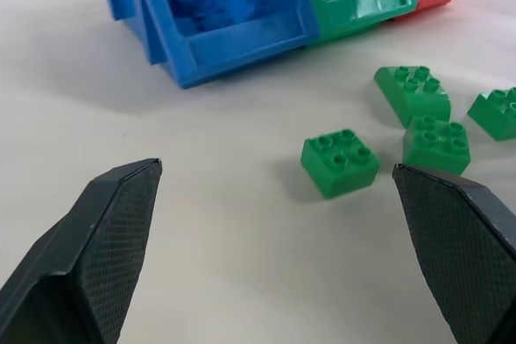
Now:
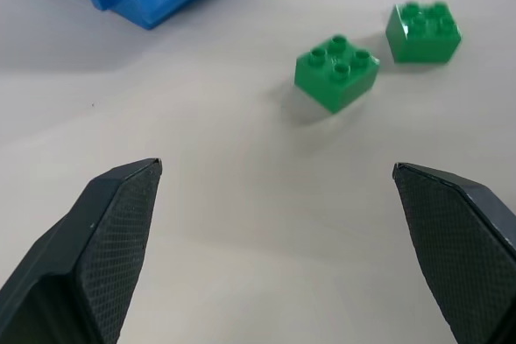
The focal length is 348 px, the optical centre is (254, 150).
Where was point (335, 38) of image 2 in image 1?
[344, 132]
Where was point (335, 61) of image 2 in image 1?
[338, 152]
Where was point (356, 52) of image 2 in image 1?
[358, 149]
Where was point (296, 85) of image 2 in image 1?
[301, 163]
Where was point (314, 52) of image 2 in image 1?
[320, 140]
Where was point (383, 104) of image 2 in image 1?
[378, 203]
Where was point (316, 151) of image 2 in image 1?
[298, 232]
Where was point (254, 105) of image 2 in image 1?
[255, 175]
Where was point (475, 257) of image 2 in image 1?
on the gripper
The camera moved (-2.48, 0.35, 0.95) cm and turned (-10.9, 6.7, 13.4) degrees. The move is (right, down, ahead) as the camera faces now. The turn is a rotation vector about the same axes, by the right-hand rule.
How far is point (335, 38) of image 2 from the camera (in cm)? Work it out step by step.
Same point in image 1: (344, 132)
Lens distortion: small
Corrected for the turn = (344, 132) rotated by (10.9, -6.7, -13.4) degrees = (290, 50)
Parallax in x = 290 − 335 = -45 px
Pixels from centre = 290 − 254 = 36 px
Depth = (focal length × move right − pixels from centre × move ahead) / parallax = (348 × (-2.48) − 36 × 0.95) / (-45) = (-863.04 − 34.2) / (-45) = -897.24 / (-45) = 19.9 cm
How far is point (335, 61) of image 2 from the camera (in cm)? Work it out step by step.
Same point in image 1: (338, 152)
Lens distortion: small
Corrected for the turn = (338, 152) rotated by (10.9, -6.7, -13.4) degrees = (288, 71)
Parallax in x = 288 − 335 = -47 px
Pixels from centre = 288 − 254 = 34 px
Depth = (focal length × move right − pixels from centre × move ahead) / parallax = (348 × (-2.48) − 34 × 0.95) / (-47) = (-863.04 − 32.3) / (-47) = -895.34 / (-47) = 19.0 cm
